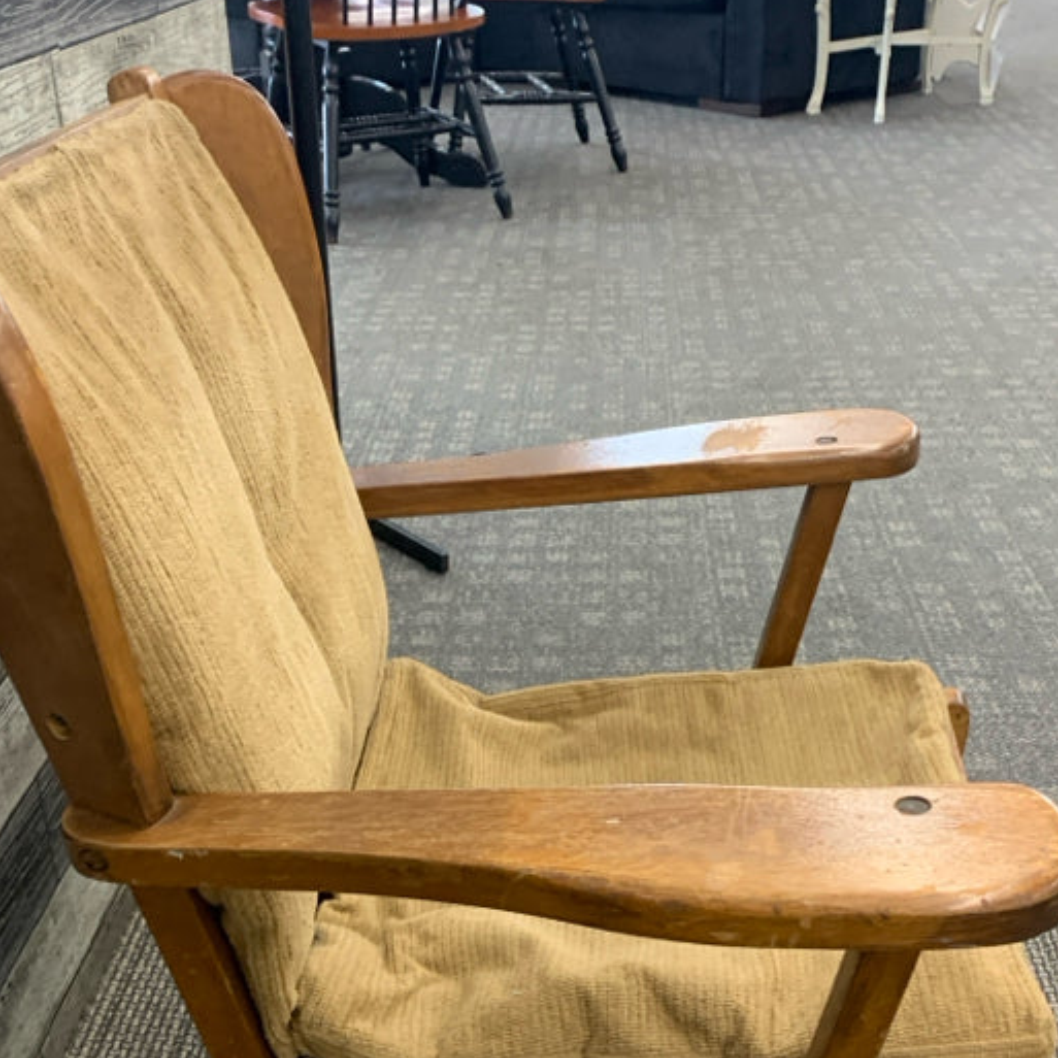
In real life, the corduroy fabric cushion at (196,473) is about 58 centimeters long.
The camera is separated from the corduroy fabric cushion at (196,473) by 126 centimeters.
